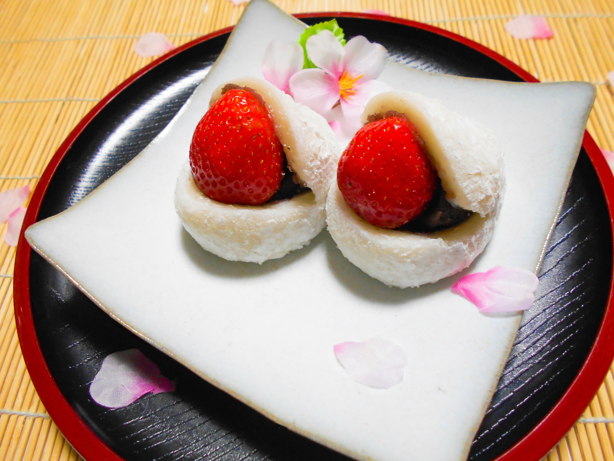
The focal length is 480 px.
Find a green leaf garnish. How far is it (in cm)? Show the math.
Pixel: (317, 30)
Edges: (303, 52), (336, 21)
Span in pixels = sqrt((336 - 303)**2 + (52 - 21)**2) = 45 px
Real span ~ 1.9 cm
Depth = focal length * real span / span in pixels = 480 * 1.9 / 45 = 20.3 cm
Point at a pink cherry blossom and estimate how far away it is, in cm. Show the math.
Pixel: (340, 74)
Edges: (292, 93), (387, 56)
Span in pixels = sqrt((387 - 292)**2 + (93 - 56)**2) = 102 px
Real span ~ 4.0 cm
Depth = focal length * real span / span in pixels = 480 * 4.0 / 102 = 18.8 cm
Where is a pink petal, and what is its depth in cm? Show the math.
Pixel: (127, 379)
Edges: (89, 386), (159, 372)
Span in pixels = sqrt((159 - 89)**2 + (386 - 372)**2) = 71 px
Real span ~ 2.2 cm
Depth = focal length * real span / span in pixels = 480 * 2.2 / 71 = 14.9 cm
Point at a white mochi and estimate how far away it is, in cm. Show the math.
Pixel: (460, 185)
Edges: (385, 283), (470, 120)
Span in pixels = sqrt((470 - 385)**2 + (283 - 120)**2) = 184 px
Real span ~ 5.3 cm
Depth = focal length * real span / span in pixels = 480 * 5.3 / 184 = 13.8 cm
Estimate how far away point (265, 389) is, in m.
0.136
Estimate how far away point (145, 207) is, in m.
0.174
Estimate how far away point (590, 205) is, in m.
0.163
